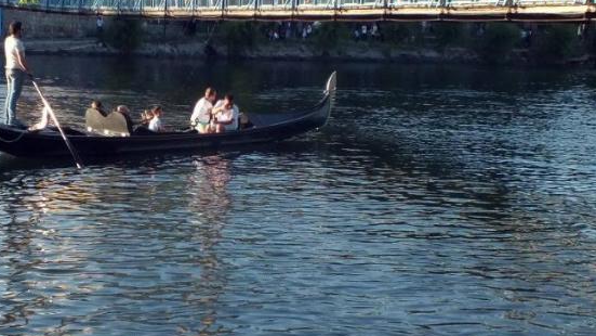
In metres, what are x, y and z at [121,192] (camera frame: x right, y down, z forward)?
(-3.07, 0.42, 20.76)

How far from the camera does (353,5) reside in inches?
1213

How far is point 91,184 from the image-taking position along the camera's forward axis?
21.5m

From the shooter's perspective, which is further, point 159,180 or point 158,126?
point 158,126

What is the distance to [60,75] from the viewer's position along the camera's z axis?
2046 inches

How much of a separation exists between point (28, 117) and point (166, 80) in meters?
16.8

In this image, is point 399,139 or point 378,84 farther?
point 378,84

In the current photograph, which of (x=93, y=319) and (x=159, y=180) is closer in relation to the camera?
(x=93, y=319)

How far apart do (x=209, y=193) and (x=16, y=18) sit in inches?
1883

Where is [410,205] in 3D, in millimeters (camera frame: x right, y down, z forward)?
(1927, 645, 21106)

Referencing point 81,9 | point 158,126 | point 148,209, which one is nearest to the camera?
point 148,209

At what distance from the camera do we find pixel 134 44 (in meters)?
67.5

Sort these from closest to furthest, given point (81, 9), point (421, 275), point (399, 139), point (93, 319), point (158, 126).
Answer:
point (93, 319) < point (421, 275) < point (158, 126) < point (399, 139) < point (81, 9)

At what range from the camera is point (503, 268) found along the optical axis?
1612 centimetres

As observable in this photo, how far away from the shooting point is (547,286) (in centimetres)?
1518

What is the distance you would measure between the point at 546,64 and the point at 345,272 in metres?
59.2

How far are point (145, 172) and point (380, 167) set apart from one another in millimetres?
5430

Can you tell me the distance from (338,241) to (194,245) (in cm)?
215

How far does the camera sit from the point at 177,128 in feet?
104

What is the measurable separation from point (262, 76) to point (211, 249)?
4038cm

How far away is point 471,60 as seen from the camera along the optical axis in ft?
236

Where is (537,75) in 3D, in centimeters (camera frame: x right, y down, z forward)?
(1217, -475, 6329)

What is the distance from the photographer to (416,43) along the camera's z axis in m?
72.6
